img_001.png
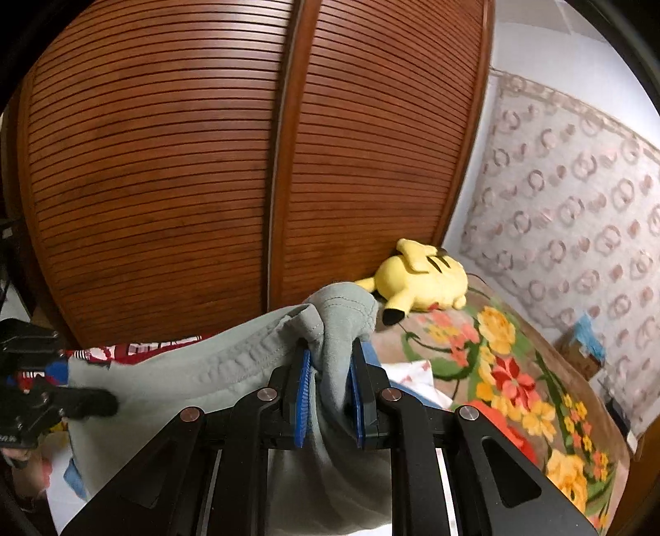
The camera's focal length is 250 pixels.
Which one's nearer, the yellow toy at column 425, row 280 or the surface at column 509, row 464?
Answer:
Looks like the surface at column 509, row 464.
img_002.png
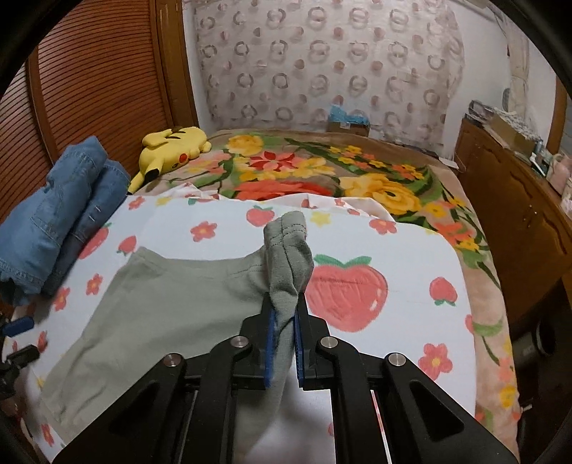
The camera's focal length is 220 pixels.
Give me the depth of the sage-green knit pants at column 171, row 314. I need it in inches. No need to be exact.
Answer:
The sage-green knit pants at column 171, row 314 sits about 7 inches away.
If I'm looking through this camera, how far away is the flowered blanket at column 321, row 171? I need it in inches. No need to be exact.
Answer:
It's about 36 inches away.
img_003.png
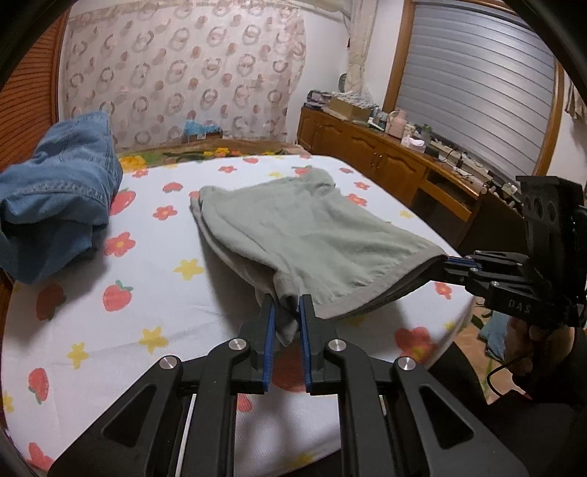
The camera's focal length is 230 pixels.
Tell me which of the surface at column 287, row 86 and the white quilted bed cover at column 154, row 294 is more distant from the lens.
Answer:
That's the surface at column 287, row 86.
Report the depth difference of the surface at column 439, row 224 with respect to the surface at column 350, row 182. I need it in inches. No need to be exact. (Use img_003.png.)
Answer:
The surface at column 439, row 224 is 32 inches farther back.
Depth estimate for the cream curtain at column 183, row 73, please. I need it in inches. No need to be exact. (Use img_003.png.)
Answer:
The camera is 52 inches from the cream curtain at column 183, row 73.
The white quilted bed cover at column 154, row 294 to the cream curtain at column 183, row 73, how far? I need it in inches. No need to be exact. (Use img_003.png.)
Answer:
Estimated: 79 inches.
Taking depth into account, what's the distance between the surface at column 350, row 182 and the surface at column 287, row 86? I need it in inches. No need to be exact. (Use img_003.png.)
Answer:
My estimate is 75 inches.
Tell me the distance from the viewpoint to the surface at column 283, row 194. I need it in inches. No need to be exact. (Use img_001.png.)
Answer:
Estimated at 24 inches.
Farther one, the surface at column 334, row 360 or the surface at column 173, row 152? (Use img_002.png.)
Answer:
The surface at column 173, row 152 lies farther out.
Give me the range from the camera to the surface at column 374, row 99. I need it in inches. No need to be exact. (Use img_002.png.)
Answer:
The surface at column 374, row 99 sits about 54 inches away.
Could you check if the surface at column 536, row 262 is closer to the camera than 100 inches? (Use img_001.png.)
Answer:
yes
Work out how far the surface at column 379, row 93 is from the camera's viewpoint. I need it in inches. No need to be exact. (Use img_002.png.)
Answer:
I'd say 52 inches.
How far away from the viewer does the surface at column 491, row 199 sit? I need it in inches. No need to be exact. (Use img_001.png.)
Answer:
60 inches from the camera.
